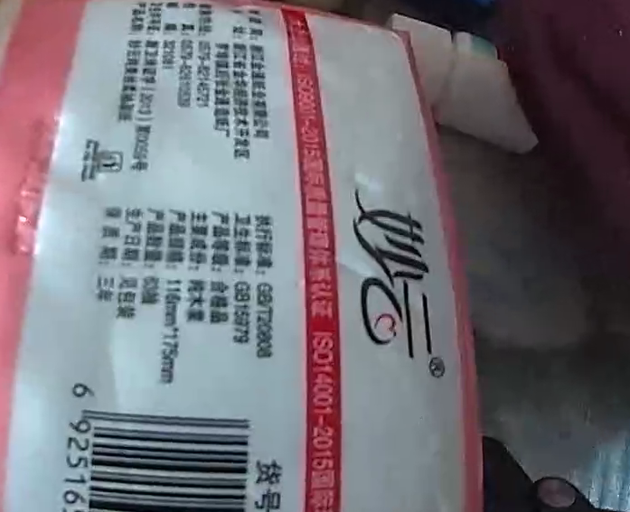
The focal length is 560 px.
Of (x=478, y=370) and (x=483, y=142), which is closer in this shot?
(x=478, y=370)

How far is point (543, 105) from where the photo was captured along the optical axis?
0.14 meters

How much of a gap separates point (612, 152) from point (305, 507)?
11.0 cm

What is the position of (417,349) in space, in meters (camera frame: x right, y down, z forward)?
(0.016, 0.014, 0.082)

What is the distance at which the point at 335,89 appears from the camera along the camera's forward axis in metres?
0.10

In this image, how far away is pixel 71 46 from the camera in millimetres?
88

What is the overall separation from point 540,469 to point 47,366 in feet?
0.41

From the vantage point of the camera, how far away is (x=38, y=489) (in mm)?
60

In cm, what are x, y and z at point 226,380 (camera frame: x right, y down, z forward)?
(-1.1, 1.7, 7.2)

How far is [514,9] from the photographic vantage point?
140 millimetres

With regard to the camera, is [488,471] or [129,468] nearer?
[129,468]

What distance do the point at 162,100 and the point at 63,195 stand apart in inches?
0.93

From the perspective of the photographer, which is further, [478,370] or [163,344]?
[478,370]

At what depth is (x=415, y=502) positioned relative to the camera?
0.07m

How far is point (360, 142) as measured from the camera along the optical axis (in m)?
0.09

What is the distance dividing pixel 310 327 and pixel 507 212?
0.10m

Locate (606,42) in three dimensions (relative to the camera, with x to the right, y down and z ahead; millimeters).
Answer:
(80, -52, 124)

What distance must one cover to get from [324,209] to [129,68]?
42mm

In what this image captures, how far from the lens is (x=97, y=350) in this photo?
0.227 feet

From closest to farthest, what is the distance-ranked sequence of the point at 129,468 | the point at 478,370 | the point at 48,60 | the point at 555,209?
1. the point at 129,468
2. the point at 48,60
3. the point at 478,370
4. the point at 555,209

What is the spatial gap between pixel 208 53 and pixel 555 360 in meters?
0.12

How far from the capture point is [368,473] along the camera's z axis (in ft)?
0.24

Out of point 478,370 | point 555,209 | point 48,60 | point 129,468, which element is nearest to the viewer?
point 129,468
